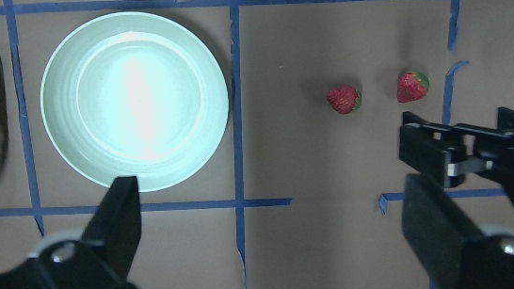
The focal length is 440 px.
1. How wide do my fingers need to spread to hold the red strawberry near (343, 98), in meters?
0.032 m.
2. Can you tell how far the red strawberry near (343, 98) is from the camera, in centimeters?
46.2 cm.
